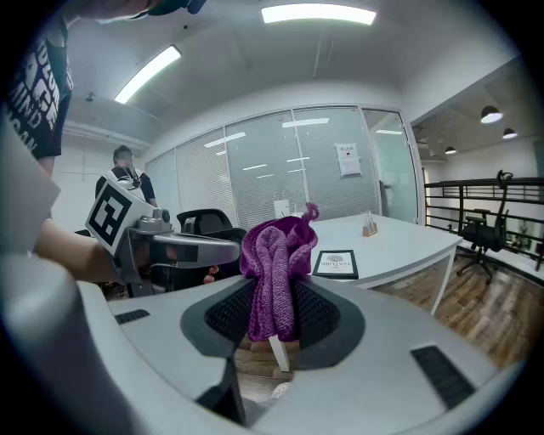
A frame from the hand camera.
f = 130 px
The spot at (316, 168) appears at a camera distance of 1.76 m.
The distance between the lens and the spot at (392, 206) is 1.76 m.
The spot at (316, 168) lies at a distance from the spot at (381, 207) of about 1.19 m.
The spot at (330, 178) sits 1.75 m from the camera.
